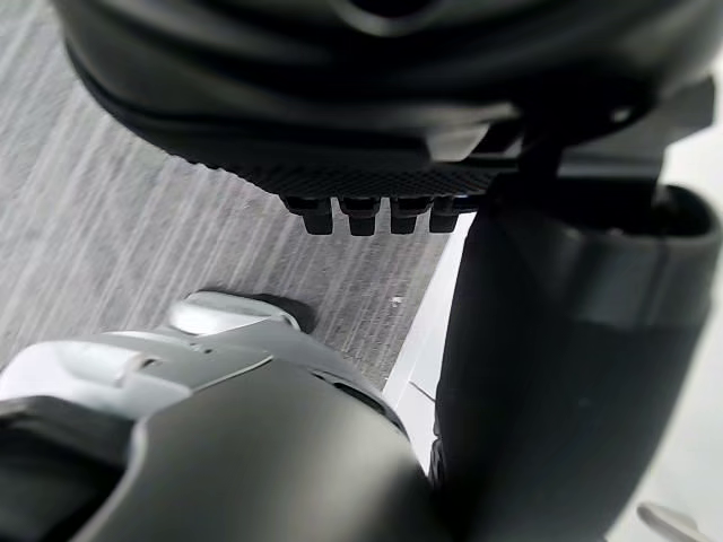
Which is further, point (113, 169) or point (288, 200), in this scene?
point (113, 169)

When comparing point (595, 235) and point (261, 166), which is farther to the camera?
point (261, 166)

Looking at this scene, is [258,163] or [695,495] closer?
[258,163]

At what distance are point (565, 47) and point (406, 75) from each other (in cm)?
1.9

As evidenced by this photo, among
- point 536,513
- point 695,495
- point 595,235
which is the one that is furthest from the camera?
point 695,495

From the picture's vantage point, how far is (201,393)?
7.0 centimetres

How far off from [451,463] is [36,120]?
754mm

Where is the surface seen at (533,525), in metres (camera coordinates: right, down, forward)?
(0.029, 0.045, 0.063)

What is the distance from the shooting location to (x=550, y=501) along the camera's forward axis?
0.060 m

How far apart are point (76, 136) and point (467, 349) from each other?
710 mm

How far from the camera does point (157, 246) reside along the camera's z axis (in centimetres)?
54.2

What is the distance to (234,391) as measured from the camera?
2.92 inches

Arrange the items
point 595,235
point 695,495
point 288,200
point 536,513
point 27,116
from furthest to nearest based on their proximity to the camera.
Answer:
1. point 27,116
2. point 695,495
3. point 288,200
4. point 536,513
5. point 595,235

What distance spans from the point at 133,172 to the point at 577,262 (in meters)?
0.666

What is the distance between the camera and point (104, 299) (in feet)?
1.746

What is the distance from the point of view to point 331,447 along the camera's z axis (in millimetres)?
73

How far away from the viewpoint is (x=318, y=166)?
6.2 centimetres

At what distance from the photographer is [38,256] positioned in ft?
1.681

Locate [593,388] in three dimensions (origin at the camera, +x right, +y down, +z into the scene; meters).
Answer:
(0.031, 0.014, 0.048)

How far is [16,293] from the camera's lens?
510mm

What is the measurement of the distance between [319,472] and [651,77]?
8.1 centimetres

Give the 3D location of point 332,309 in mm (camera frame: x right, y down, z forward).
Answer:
(-82, 39, 596)
